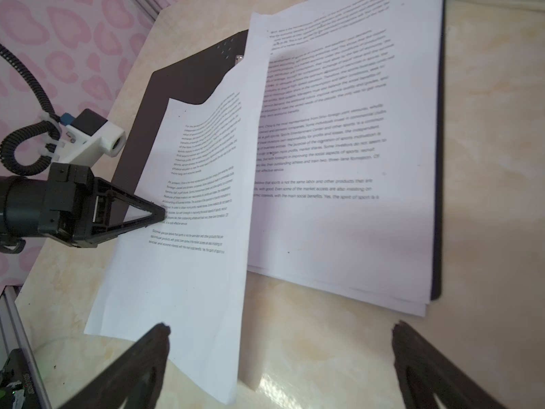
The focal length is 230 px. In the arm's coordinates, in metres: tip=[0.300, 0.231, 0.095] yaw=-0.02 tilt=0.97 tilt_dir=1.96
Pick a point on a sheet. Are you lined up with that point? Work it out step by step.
Sheet: pixel (343, 217)
Where the gripper would land, going straight down: (336, 323)
Offset right in the picture ~ 0.014 m
Offset up in the picture ~ 0.070 m
Picture right, in the arm's axes = (cos(yaw), sin(yaw)) = (cos(-0.02), sin(-0.02)) = (1.000, -0.020)
Picture up, in the arm's axes = (-sin(yaw), cos(yaw)) = (0.020, 1.000)
Move = offset right * picture right + offset up * picture up = 0.014 * (1.000, -0.020) + 0.070 * (0.020, 1.000) = (0.015, 0.070) m
New position = tip + move = (0.300, 0.231) + (0.015, 0.070) = (0.315, 0.301) m
Distance to move = sqrt(0.015**2 + 0.070**2) = 0.072 m
Lined up (within 0.02 m)? 0.072 >= 0.02, so no
